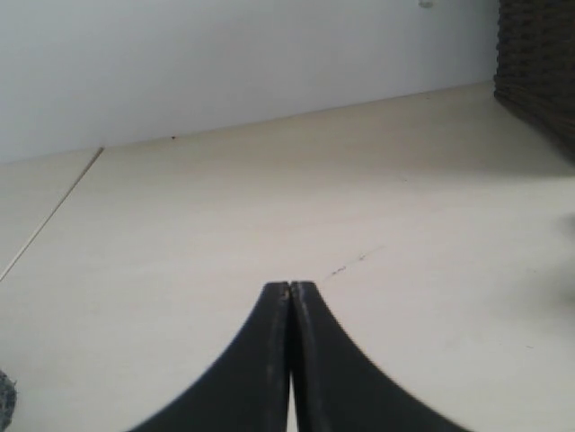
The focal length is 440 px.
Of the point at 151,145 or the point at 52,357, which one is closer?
the point at 52,357

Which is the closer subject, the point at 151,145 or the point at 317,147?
the point at 317,147

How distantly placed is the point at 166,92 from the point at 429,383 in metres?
0.534

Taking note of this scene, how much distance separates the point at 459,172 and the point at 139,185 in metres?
0.383

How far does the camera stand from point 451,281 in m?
0.341

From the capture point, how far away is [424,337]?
0.302 m

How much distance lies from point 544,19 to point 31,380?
56.2 cm

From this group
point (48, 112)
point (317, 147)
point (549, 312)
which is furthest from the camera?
point (48, 112)

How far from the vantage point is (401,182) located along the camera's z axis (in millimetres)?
468

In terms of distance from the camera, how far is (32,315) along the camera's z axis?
1.304 ft

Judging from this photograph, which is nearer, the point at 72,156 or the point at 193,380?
the point at 193,380

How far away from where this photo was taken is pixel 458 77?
0.643 meters

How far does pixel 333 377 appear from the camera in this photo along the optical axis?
0.073m

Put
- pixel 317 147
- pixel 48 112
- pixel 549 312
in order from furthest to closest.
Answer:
pixel 48 112, pixel 317 147, pixel 549 312

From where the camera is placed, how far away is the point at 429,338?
301mm

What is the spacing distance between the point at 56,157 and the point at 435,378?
638 mm

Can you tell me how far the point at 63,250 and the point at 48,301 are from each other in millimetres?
81

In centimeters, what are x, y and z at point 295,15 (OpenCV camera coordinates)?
(1.3, -24.1, 59.5)

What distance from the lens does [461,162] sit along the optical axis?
47.9 cm

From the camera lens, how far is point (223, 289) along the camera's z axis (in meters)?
0.380

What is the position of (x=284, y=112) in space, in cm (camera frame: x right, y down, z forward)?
(-0.2, -12.7, 67.1)

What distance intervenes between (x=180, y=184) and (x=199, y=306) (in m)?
0.223

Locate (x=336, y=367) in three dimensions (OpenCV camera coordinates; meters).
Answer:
(0.009, 0.029, 0.076)
